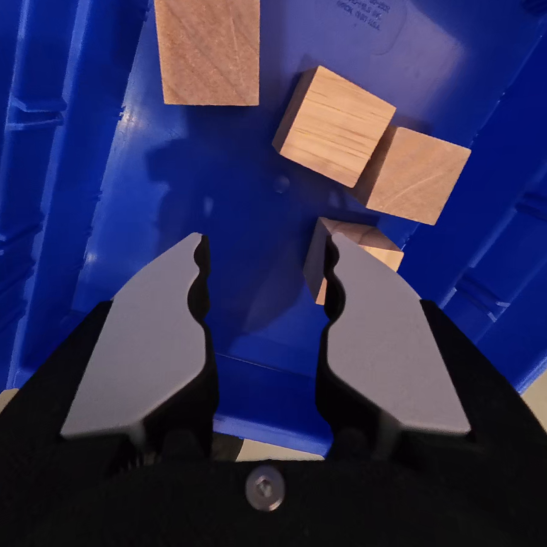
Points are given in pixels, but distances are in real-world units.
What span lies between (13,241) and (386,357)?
136mm

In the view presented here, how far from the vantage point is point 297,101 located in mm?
144

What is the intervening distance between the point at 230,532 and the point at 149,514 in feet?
0.039

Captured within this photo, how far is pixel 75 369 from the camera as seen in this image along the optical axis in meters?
0.074

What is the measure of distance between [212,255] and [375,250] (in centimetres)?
9.7

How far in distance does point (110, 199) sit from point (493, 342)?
0.676ft

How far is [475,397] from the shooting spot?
69 millimetres

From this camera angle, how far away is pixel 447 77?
0.561 ft

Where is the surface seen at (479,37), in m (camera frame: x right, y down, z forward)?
(0.105, -0.121, 0.163)

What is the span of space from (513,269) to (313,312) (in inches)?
4.75

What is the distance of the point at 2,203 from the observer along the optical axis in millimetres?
111

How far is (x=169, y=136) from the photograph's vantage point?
17.2cm

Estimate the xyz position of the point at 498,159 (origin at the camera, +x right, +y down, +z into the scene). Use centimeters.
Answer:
(11.7, -6.0, 17.1)

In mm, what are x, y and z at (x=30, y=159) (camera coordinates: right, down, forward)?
(-86, -41, 115)

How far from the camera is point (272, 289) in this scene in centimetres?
22.3

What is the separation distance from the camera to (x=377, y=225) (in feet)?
0.685

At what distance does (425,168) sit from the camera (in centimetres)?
15.3
